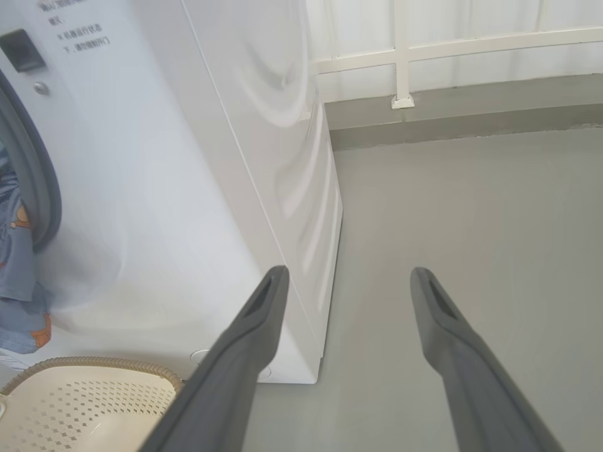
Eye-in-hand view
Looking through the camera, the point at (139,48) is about 180 millimetres away.
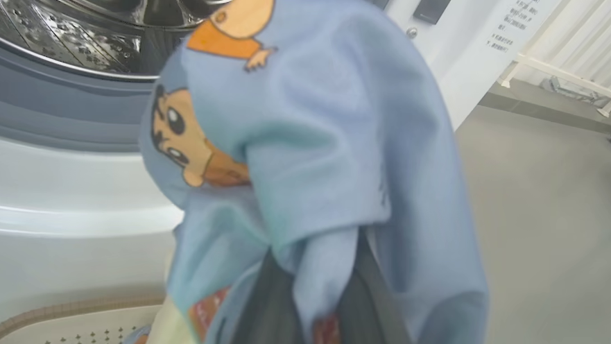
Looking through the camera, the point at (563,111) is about 1573 millimetres away.
